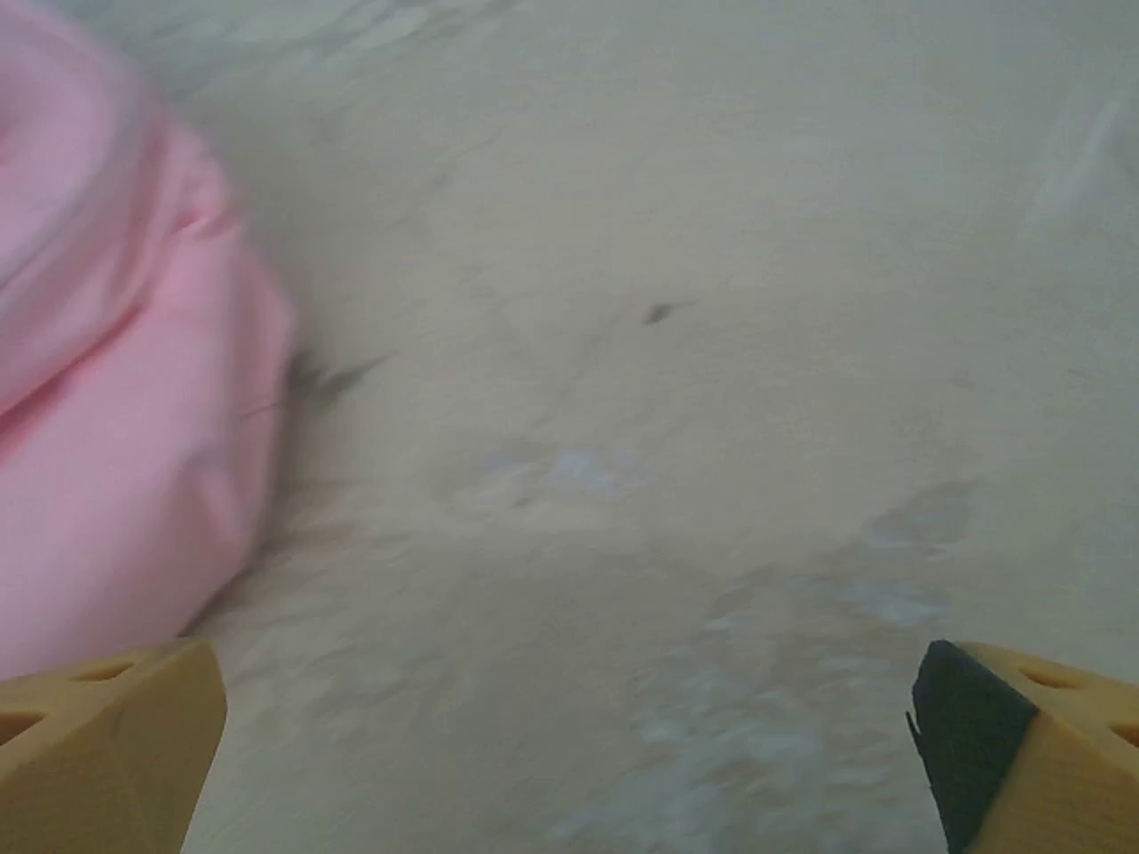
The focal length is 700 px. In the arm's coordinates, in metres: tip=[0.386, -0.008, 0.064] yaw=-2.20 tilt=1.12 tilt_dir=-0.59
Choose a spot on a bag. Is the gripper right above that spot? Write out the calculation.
Bag: at (148, 324)
Where the gripper would land: (593, 760)
Gap right in the picture ≈ -0.097 m
Gap up in the picture ≈ 0.082 m
Picture right, in the arm's axes = (cos(yaw), sin(yaw)) = (cos(-2.20), sin(-2.20)) = (-0.589, -0.808)
Picture up, in the arm's axes = (-sin(yaw), cos(yaw)) = (0.808, -0.589)
Move = gap right * picture right + gap up * picture up = -0.097 * (-0.589, -0.808) + 0.082 * (0.808, -0.589) = (0.123, 0.030) m
Goal = tip + move = (0.386, -0.008) + (0.123, 0.030) = (0.509, 0.022) m
Distance to move = sqrt(0.123^2 + 0.030^2) = 0.127 m
Lined up (within 0.02 m)? 0.127 >= 0.02, so no
